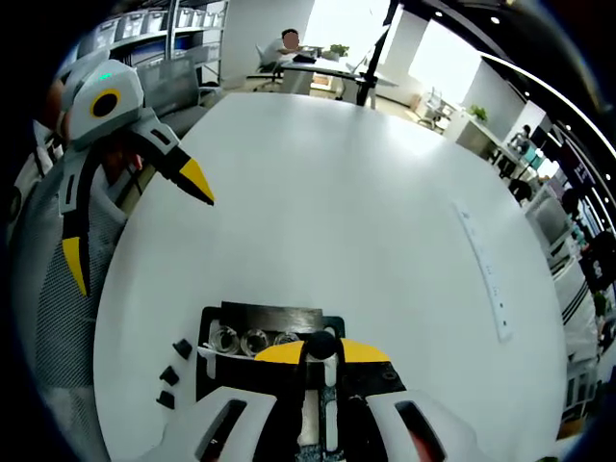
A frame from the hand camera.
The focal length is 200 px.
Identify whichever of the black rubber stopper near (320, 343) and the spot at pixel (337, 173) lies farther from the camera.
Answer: spot at pixel (337, 173)
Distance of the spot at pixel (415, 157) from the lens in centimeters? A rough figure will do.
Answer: 43
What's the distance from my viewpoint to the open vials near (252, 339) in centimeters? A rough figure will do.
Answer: 13
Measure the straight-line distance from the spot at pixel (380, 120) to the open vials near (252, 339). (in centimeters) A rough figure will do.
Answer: 66
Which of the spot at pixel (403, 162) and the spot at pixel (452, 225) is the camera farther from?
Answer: spot at pixel (403, 162)
